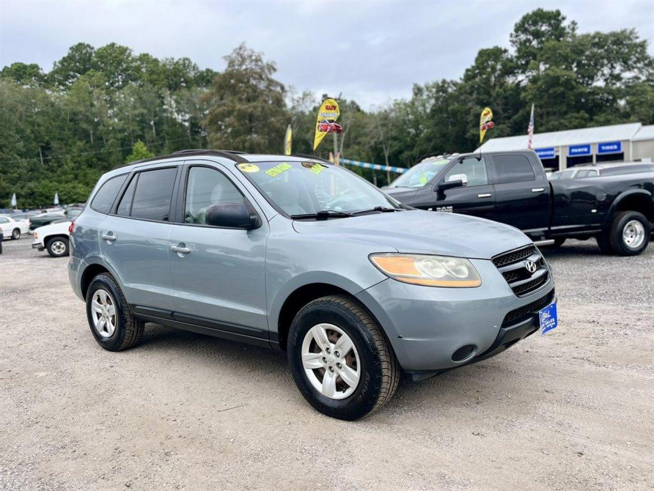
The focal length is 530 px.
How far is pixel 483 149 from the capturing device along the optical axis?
41469 mm

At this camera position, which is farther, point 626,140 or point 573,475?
point 626,140

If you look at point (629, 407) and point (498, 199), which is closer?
point (629, 407)

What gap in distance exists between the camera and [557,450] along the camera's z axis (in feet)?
9.66

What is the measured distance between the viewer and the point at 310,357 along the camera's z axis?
3.47 metres

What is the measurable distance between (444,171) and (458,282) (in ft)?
20.2

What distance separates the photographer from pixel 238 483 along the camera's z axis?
2.76 metres

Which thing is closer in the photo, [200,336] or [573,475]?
[573,475]

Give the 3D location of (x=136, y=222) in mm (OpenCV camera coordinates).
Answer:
(-1750, -210, 4855)

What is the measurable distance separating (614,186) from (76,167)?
2852 inches

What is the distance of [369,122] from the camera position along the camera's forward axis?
70.9 metres

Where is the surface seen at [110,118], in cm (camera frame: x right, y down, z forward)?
(-3152, -1845, 7700)

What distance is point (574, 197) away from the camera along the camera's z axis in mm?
8719

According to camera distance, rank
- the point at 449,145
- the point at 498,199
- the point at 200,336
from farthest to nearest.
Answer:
1. the point at 449,145
2. the point at 498,199
3. the point at 200,336

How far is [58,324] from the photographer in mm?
6613

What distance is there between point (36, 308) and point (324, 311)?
6.19 metres

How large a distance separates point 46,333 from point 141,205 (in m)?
2.40

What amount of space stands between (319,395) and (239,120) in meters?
52.9

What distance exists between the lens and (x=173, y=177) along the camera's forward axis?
15.3 ft

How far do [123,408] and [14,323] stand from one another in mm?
3965

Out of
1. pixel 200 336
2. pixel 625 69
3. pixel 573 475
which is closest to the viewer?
pixel 573 475

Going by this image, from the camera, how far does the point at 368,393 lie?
3.20m

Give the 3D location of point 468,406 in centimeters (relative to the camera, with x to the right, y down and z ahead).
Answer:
(95, 108, 358)
